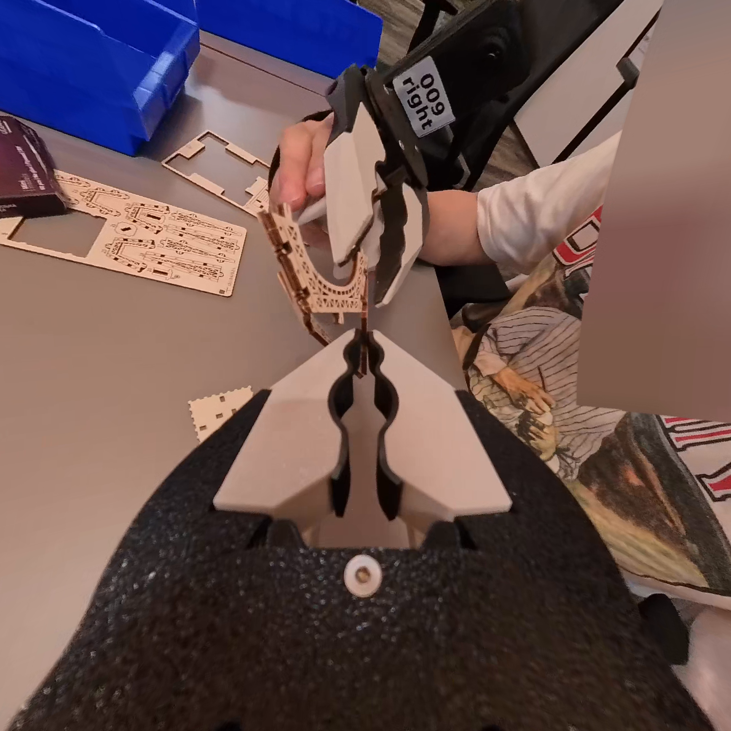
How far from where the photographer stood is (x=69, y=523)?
180 mm

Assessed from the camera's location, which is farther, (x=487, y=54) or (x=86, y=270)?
(x=86, y=270)

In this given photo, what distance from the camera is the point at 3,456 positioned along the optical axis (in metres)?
0.181

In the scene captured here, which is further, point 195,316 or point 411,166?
point 195,316

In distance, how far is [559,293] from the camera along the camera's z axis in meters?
0.311

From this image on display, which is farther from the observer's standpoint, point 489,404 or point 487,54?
point 489,404

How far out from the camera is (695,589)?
0.216 meters

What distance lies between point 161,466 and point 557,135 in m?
3.664

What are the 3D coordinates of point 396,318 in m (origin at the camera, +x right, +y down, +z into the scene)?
(0.036, -0.055, 0.356)

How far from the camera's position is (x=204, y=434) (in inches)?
8.91

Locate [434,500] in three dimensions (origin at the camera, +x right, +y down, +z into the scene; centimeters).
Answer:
(1.5, 2.9, 6.5)

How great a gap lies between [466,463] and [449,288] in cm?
43.1

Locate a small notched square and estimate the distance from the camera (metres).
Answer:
(215, 409), 0.237 metres

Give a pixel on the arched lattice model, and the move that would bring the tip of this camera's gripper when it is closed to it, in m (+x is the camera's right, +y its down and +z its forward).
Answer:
(313,275), offset (-0.017, -0.014, -0.054)

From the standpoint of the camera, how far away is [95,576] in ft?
0.574

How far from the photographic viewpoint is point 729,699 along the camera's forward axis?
182 millimetres

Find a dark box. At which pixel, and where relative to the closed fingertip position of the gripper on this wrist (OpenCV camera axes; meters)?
[23, 170], offset (-0.265, -0.137, 0.085)

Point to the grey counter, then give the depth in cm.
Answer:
(118,356), 22.7 cm

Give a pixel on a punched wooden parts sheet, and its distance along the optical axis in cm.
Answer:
(130, 233), 26.9 cm

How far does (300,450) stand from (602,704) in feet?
0.207

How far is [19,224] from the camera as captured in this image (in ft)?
0.780

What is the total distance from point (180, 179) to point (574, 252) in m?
0.411
